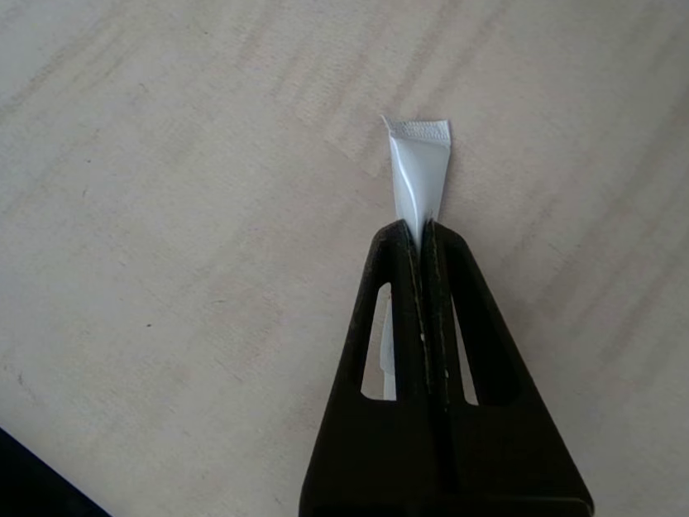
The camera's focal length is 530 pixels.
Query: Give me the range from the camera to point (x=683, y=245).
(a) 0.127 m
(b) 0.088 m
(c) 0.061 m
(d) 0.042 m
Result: a
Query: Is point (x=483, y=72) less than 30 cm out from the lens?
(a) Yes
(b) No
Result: a
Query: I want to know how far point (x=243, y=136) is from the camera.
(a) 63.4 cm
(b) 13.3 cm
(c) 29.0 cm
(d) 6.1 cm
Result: b
